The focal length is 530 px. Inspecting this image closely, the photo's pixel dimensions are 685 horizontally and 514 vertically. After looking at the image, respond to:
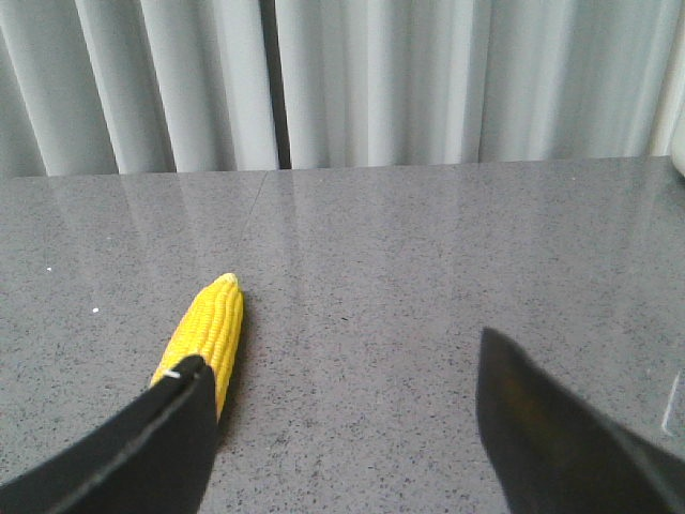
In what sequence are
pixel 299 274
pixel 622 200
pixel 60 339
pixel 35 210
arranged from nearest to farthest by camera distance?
pixel 60 339 < pixel 299 274 < pixel 622 200 < pixel 35 210

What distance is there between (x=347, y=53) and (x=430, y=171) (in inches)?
7.82

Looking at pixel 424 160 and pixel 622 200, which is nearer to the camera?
pixel 622 200

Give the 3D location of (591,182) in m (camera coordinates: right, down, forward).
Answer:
(0.327, -0.080, 0.688)

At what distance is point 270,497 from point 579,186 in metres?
0.55

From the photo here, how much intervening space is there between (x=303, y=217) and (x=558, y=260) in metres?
0.29

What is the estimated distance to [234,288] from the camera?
0.45 m

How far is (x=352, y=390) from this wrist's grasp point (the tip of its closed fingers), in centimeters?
28.2

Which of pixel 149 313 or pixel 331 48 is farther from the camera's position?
pixel 331 48

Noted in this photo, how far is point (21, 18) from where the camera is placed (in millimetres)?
689

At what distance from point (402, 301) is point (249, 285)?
0.15 m

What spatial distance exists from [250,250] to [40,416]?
258 millimetres

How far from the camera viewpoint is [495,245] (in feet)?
1.84

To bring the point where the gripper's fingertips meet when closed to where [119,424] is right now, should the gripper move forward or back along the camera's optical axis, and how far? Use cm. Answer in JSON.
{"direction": "back", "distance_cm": 3.2}

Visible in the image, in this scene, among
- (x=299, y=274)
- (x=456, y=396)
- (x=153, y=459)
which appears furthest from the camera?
(x=299, y=274)

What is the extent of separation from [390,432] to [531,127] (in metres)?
0.55

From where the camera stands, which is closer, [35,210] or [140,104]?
[35,210]

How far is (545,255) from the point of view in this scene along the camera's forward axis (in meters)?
0.54

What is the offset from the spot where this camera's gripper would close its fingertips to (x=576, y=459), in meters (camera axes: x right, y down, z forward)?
(0.030, -0.002, -0.043)

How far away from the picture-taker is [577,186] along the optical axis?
67.7 cm

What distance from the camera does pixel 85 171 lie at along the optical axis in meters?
0.81

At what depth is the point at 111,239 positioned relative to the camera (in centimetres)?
61.2

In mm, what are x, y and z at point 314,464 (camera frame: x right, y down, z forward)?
(-16, 139, 335)

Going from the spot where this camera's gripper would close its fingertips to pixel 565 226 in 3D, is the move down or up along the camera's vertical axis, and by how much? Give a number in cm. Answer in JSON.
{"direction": "up", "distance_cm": 5.2}

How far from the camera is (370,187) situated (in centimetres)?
70.8

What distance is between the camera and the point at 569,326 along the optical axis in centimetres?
44.0

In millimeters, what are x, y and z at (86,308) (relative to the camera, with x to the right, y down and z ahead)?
(-233, 59, 490)
